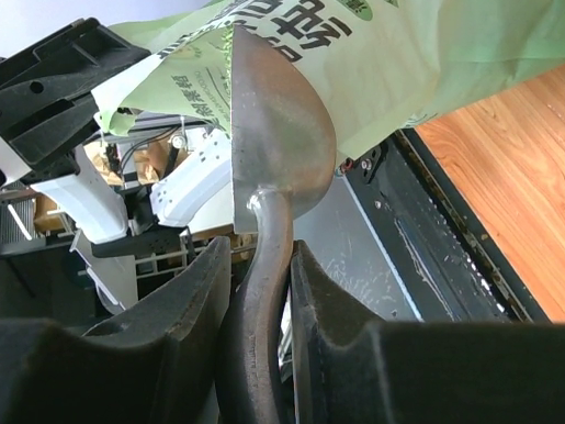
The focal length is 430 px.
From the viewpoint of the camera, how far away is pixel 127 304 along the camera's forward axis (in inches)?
30.81

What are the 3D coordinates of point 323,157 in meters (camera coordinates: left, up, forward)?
(-0.014, 0.019, 0.151)

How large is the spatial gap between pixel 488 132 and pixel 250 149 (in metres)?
0.278

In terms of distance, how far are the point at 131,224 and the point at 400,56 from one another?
513 mm

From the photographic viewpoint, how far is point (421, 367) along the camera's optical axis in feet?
0.104

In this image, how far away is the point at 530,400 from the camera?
0.099ft

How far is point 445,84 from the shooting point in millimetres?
216

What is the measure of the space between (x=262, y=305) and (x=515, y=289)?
338 mm

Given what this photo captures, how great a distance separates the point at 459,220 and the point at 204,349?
0.382 meters

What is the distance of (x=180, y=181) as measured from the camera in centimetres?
57.9

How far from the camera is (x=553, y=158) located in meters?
0.299

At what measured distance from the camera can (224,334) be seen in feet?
0.345

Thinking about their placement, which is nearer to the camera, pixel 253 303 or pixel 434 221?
pixel 253 303

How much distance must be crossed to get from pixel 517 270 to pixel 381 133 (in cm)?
23.1

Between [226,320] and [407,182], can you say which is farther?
[407,182]

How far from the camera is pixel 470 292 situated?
1.349 ft

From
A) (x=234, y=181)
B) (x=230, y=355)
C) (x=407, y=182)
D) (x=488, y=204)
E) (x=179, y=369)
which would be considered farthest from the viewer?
(x=407, y=182)

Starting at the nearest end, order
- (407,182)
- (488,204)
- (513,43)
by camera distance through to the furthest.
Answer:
(513,43) < (488,204) < (407,182)

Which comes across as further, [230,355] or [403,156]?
[403,156]

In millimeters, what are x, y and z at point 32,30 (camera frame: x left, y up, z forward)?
(393, 285, 649)

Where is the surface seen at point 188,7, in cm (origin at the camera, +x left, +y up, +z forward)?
(16.0, 34.6, 70.3)

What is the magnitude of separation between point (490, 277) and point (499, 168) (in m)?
0.107

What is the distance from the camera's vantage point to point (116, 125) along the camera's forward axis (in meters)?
0.221
